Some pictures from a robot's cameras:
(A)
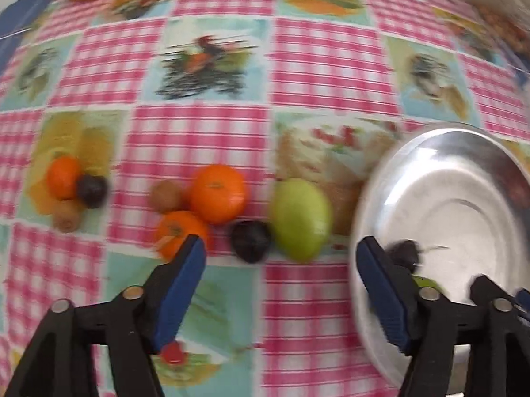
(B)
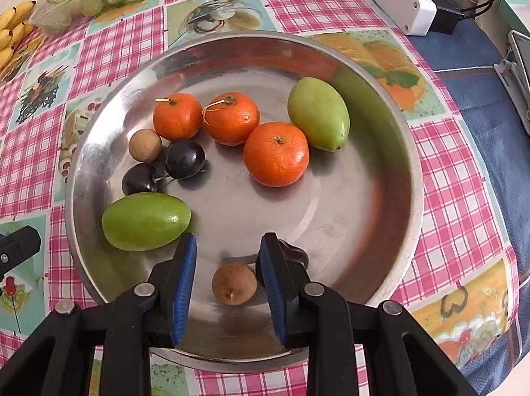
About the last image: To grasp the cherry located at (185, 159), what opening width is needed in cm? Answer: 2.8
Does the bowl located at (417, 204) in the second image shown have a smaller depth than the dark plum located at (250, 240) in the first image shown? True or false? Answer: True
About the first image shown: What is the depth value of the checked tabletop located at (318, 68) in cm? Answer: 24.8
